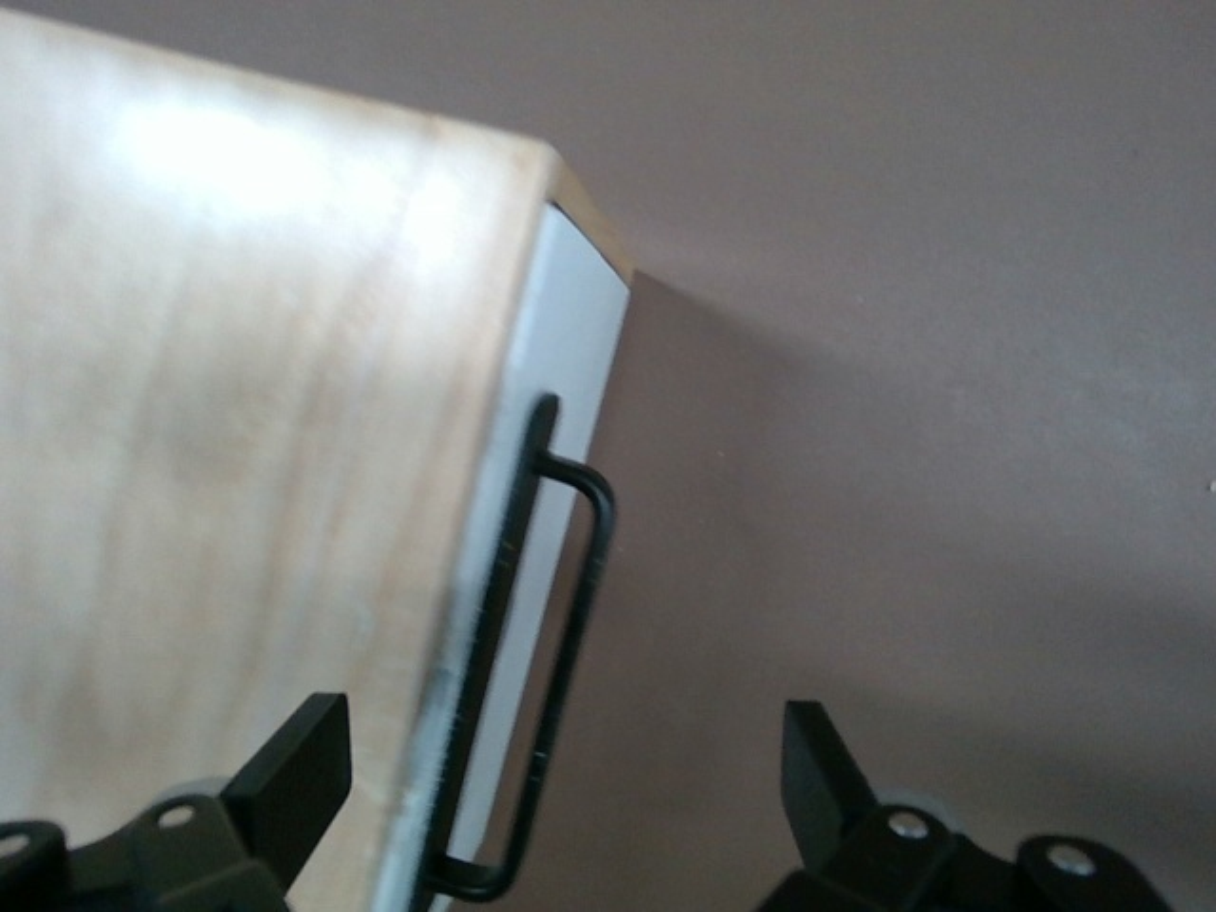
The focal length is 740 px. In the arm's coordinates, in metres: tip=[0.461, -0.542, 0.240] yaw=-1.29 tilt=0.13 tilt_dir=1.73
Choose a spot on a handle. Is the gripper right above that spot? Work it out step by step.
Handle: pixel (470, 882)
Spot straight below the gripper: (653, 543)
Gap right in the picture ≈ -0.045 m
Gap up in the picture ≈ -0.077 m
Picture right, in the arm's axes = (cos(yaw), sin(yaw)) = (cos(-1.29), sin(-1.29)) = (0.277, -0.961)
Picture up, in the arm's axes = (-sin(yaw), cos(yaw)) = (0.961, 0.277)
Move = gap right · picture right + gap up · picture up = -0.045 · (0.277, -0.961) + (-0.077) · (0.961, 0.277) = (-0.086, 0.022) m
Target = tip + move = (0.461, -0.542) + (-0.086, 0.022) = (0.375, -0.520) m
Length of the move = √((-0.086)² + 0.022²) = 0.089 m
Lined up (within 0.02 m)? 0.089 ≥ 0.02, so no
